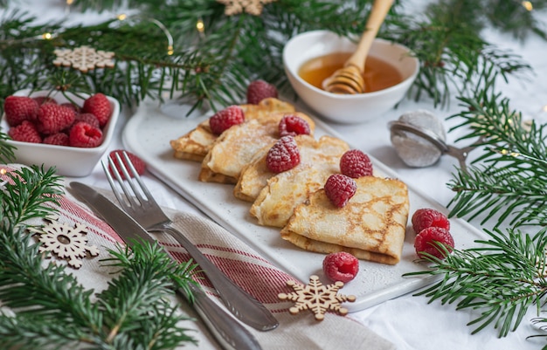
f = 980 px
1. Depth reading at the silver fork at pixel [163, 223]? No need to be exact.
75 cm
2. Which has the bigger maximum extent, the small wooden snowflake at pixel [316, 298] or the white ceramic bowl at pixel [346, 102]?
the white ceramic bowl
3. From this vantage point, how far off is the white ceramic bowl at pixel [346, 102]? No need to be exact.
88 cm
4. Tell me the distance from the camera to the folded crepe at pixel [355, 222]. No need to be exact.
74 cm
